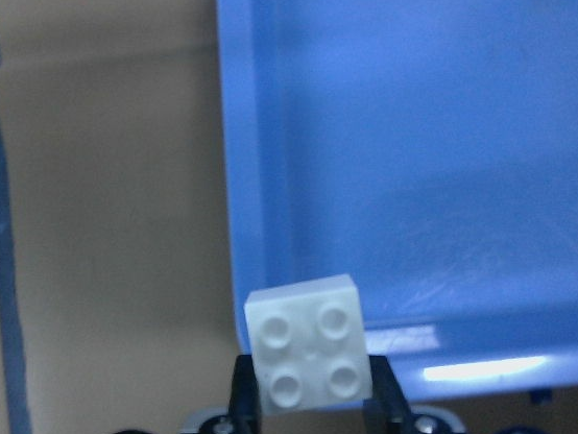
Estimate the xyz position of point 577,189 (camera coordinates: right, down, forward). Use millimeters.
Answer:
(134, -13, 226)

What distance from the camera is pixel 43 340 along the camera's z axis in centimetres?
22.1

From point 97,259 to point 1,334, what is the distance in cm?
5.5

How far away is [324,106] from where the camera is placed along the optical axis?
8.84 inches

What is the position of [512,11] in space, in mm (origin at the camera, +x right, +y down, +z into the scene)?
(106, -97, 228)

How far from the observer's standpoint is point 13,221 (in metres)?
0.222

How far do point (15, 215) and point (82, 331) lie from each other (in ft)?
0.205

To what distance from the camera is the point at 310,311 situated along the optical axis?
0.136 meters

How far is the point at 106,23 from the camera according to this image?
0.225 metres

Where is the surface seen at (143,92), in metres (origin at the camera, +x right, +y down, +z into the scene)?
(-0.068, -0.059, 0.224)

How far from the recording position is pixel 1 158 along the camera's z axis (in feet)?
0.729

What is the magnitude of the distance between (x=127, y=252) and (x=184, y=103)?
0.244ft

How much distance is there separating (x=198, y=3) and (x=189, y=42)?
19 mm

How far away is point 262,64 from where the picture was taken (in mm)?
220

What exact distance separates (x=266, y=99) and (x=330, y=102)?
0.030 m

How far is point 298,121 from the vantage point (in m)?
0.224

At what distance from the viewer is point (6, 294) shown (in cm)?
22.0

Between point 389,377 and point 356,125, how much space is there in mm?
122
